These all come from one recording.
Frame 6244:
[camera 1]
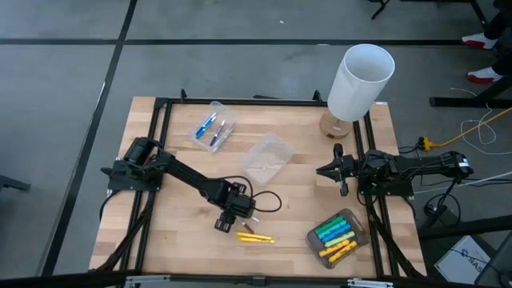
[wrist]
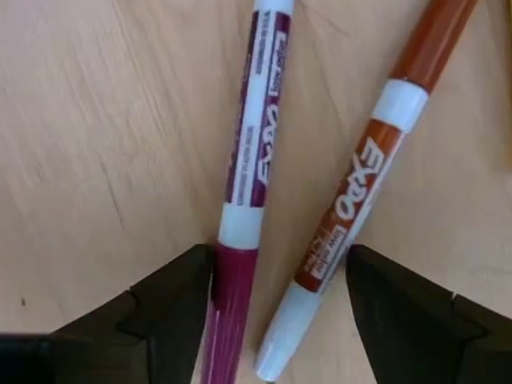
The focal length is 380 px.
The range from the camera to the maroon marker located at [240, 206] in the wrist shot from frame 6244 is 0.097 m.
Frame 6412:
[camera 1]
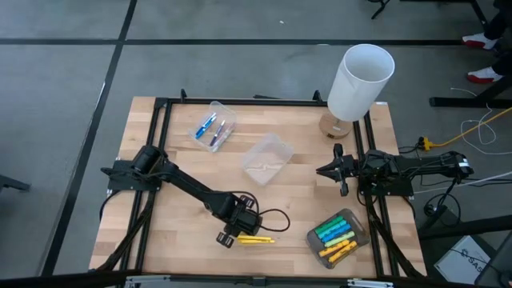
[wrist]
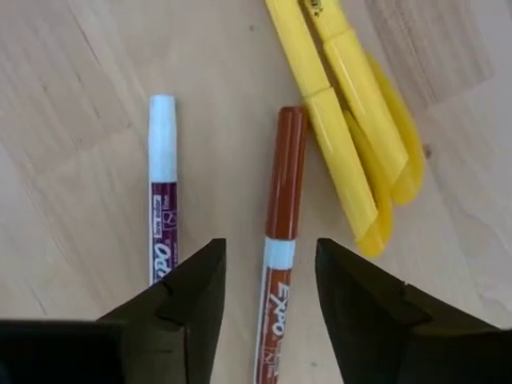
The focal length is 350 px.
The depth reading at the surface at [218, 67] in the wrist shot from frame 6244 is 0.104 m.
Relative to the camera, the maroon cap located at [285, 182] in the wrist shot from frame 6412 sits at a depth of 0.117 m.
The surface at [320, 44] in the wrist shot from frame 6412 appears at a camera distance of 0.118 m.
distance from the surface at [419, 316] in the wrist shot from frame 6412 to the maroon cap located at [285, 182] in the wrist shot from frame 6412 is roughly 0.064 m
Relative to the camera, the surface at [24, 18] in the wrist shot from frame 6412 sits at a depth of 0.118 m.
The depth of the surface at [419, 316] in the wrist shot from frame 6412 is 0.061 m.
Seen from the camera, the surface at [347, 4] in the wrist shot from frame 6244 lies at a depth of 0.102 m.
